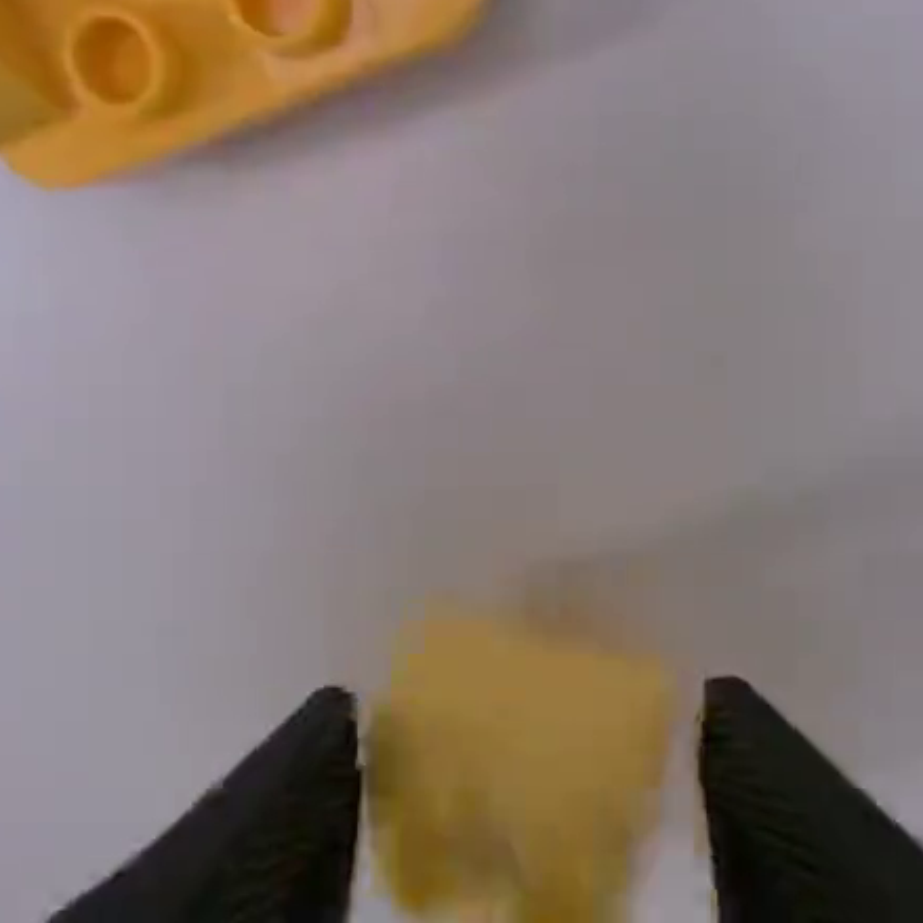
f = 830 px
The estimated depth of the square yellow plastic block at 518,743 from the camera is 8.8 cm.
